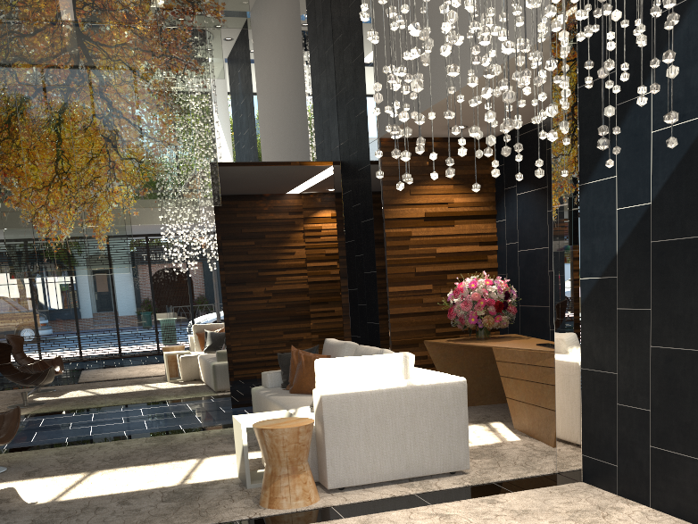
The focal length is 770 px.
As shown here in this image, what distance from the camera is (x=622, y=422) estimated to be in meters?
4.40

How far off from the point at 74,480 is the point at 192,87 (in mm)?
4148

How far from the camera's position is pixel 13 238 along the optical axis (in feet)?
24.8

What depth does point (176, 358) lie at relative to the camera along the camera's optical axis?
28.9 ft

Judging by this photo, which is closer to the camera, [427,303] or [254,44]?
[427,303]

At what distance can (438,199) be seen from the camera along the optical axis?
329 inches

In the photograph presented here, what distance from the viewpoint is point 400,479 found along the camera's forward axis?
511cm

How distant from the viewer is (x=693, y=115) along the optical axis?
3.92 metres

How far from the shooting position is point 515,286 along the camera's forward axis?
8.17 metres

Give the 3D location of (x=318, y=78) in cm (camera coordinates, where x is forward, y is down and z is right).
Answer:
(948, -206, -35)

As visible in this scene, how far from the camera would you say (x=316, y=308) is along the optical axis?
12.3 meters

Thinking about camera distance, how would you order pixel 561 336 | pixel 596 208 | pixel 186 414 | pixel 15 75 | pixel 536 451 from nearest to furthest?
pixel 596 208 < pixel 561 336 < pixel 536 451 < pixel 15 75 < pixel 186 414

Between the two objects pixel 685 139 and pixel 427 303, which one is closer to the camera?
pixel 685 139

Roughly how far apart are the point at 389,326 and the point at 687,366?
4.46m

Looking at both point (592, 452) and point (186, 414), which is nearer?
point (592, 452)

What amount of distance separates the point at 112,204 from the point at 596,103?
490 centimetres

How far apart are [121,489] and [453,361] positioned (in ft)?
12.6

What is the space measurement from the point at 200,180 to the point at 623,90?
4.73m

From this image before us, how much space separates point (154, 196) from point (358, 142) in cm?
230

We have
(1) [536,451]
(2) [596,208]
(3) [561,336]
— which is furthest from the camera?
(1) [536,451]

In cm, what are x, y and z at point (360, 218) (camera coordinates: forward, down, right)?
(890, -47, 13)

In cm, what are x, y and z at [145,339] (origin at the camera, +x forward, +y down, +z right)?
(873, 88, -229)

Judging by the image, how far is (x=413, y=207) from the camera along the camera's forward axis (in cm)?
828
